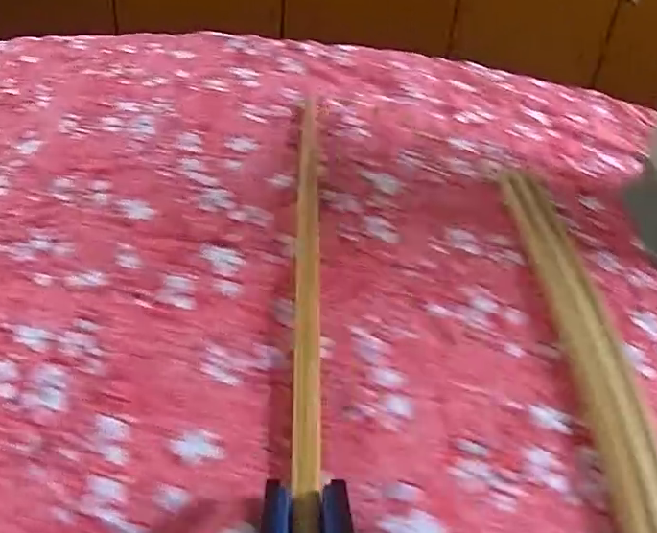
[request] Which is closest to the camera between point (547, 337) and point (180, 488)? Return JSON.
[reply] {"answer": "point (180, 488)"}
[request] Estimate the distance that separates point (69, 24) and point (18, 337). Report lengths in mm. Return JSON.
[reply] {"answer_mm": 1346}
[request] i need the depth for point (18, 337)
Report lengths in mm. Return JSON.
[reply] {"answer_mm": 152}
